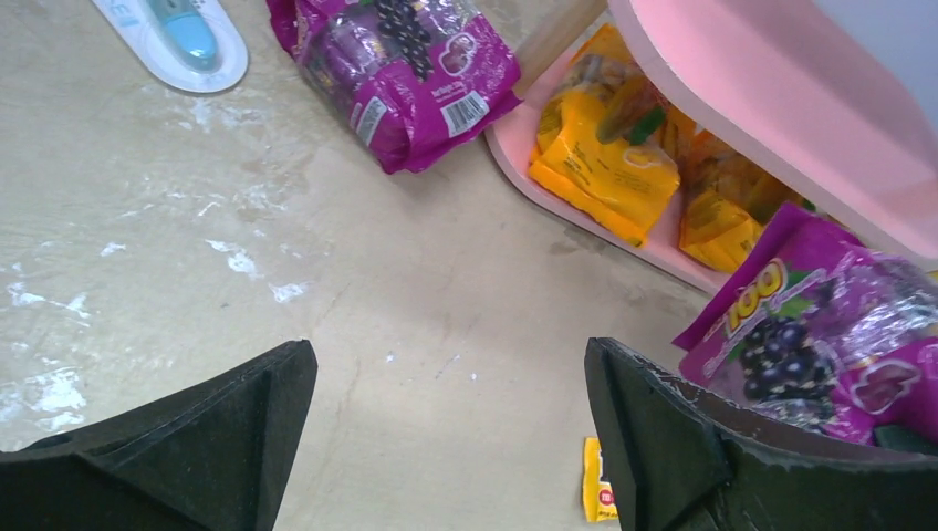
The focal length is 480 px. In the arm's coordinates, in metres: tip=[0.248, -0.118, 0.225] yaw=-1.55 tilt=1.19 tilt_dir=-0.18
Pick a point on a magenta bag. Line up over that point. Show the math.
Magenta bag: at (408, 63)
Going straight down, the gripper lands at: (326, 390)
Gap right in the picture ≈ 0.021 m
Gap up in the picture ≈ 0.224 m
Picture right, in the arm's axes = (cos(yaw), sin(yaw)) = (cos(-1.55), sin(-1.55)) = (0.021, -1.000)
Picture up, in the arm's axes = (-sin(yaw), cos(yaw)) = (1.000, 0.021)
Move = gap right × picture right + gap up × picture up = 0.021 × (0.021, -1.000) + 0.224 × (1.000, 0.021) = (0.224, -0.016) m
New position = tip + move = (0.248, -0.118) + (0.224, -0.016) = (0.472, -0.134) m
Distance to move = √(0.224² + (-0.016)²) = 0.225 m
Lined up before moving (within 0.02 m)? 0.225 ≥ 0.02, so no
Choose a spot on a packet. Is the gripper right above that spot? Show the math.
Packet: at (611, 176)
Going straight down, the gripper lands at: (326, 390)
Gap right in the picture ≈ 0.208 m
Gap up in the picture ≈ 0.182 m
Picture right, in the arm's axes = (cos(yaw), sin(yaw)) = (cos(-1.55), sin(-1.55)) = (0.021, -1.000)
Picture up, in the arm's axes = (-sin(yaw), cos(yaw)) = (1.000, 0.021)
Move = gap right × picture right + gap up × picture up = 0.208 × (0.021, -1.000) + 0.182 × (1.000, 0.021) = (0.186, -0.204) m
New position = tip + move = (0.248, -0.118) + (0.186, -0.204) = (0.434, -0.322) m
Distance to move = √(0.186² + (-0.204)²) = 0.276 m
Lined up (within 0.02 m)? 0.276 ≥ 0.02, so no
